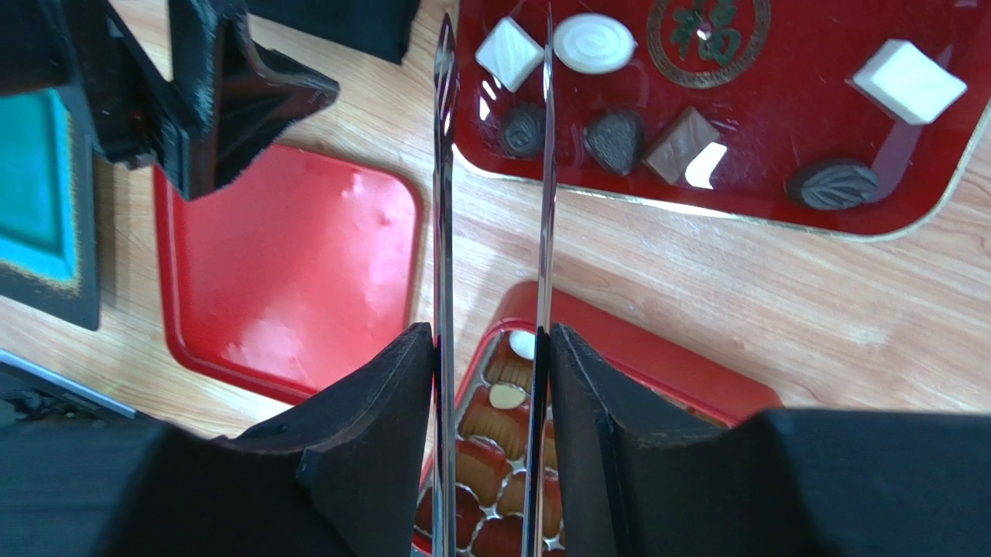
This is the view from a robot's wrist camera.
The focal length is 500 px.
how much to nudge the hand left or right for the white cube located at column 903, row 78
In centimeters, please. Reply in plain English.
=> I'd say 18.0 cm to the right.
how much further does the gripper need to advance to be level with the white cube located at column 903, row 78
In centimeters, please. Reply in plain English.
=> 12.2 cm more.
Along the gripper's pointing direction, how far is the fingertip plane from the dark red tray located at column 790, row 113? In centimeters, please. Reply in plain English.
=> 13.4 cm or so.
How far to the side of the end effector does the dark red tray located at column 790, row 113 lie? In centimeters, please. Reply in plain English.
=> About 14.7 cm to the right, I think.
